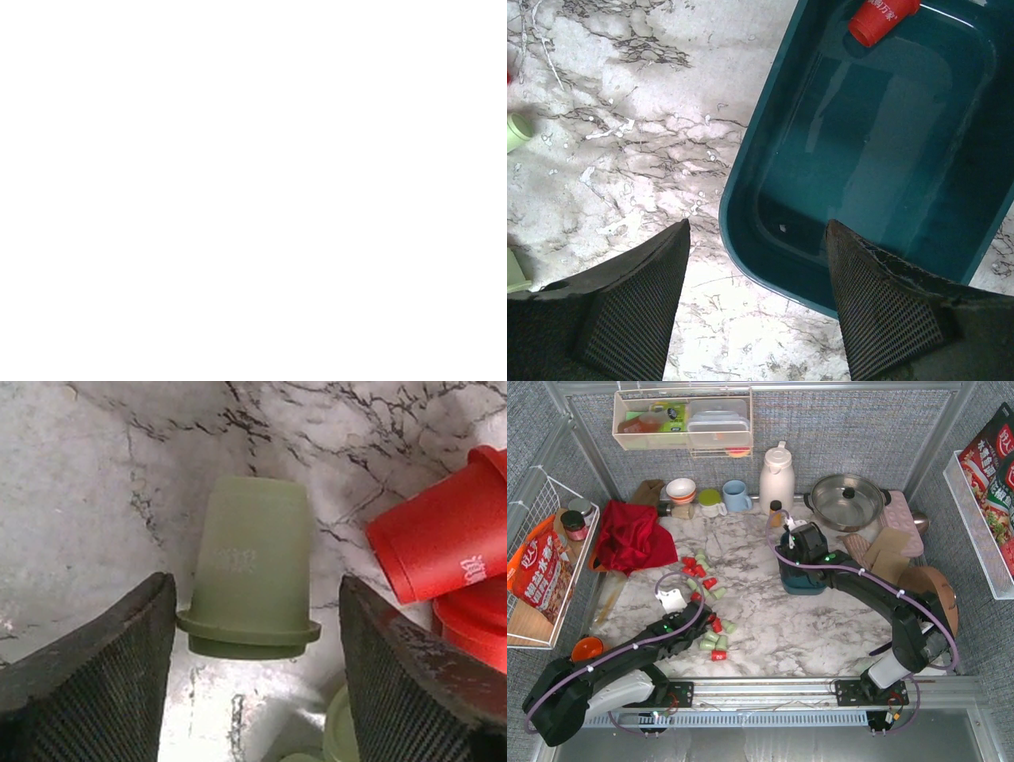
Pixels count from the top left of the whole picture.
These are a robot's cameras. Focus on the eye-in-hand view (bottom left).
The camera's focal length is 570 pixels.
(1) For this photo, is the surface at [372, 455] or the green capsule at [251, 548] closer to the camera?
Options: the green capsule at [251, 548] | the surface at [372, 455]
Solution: the green capsule at [251, 548]
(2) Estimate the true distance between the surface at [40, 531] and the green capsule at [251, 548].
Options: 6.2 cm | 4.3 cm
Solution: 6.2 cm
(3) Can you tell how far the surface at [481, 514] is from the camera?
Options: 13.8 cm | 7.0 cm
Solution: 13.8 cm
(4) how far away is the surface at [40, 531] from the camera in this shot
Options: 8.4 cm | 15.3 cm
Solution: 15.3 cm
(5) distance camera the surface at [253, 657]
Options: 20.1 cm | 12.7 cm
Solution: 12.7 cm
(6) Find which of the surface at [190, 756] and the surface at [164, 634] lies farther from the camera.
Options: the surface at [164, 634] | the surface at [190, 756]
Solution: the surface at [190, 756]
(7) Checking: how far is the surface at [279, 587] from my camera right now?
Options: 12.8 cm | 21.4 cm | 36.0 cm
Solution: 12.8 cm
